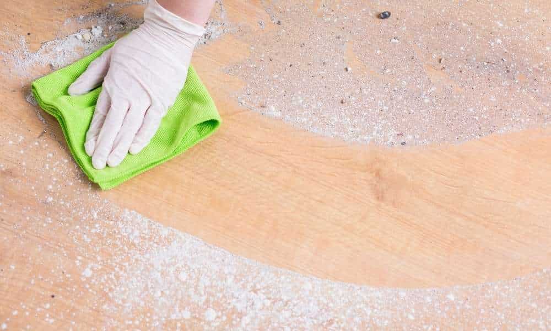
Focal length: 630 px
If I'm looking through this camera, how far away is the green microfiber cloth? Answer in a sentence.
The green microfiber cloth has a depth from the camera of 71.1 cm.
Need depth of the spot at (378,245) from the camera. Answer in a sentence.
Relative to the camera, the spot at (378,245) sits at a depth of 72.1 cm.
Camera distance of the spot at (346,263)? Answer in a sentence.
In camera coordinates, the spot at (346,263) has a depth of 71.3 cm.
